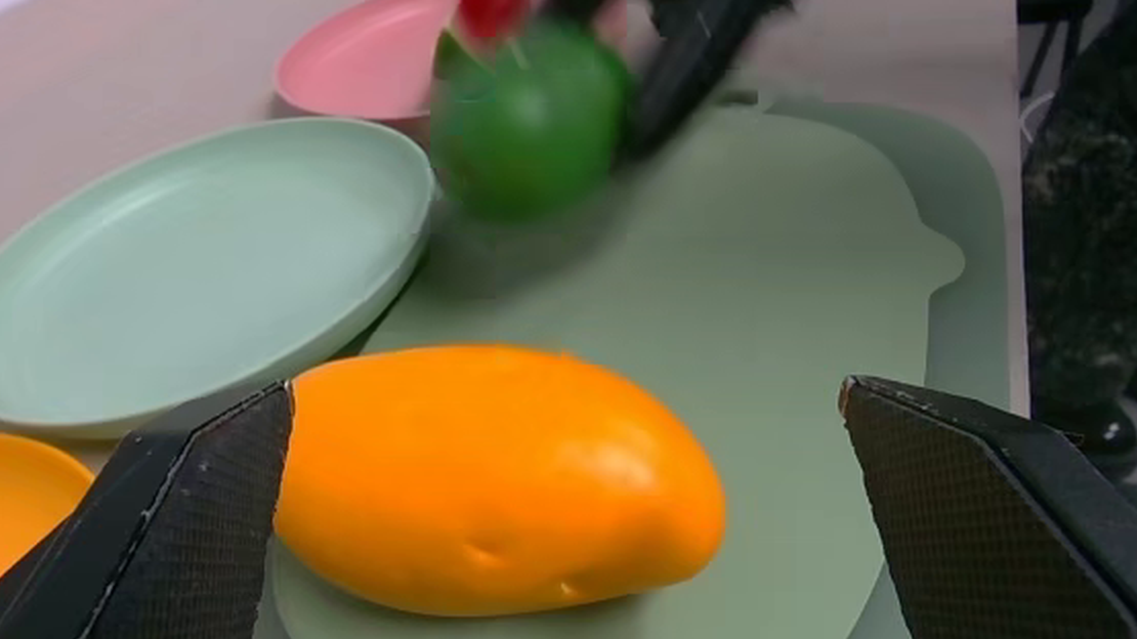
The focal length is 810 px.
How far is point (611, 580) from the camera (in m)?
0.163
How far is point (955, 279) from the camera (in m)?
0.253
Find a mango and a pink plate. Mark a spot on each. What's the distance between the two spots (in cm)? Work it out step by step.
Mango: at (466, 480), depth ≈ 16.8 cm
Pink plate: at (361, 64), depth ≈ 44.3 cm
Gap across the image ≈ 19.2 cm
Depth gap = 44.3 - 16.8 = 27.5 cm
Straight-line distance = √(gap across the image² + depth gap²) = √(19.2² + 27.5²) = 33.5 cm
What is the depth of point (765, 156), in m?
0.318
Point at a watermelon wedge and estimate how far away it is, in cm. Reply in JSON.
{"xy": [480, 25], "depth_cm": 38.9}
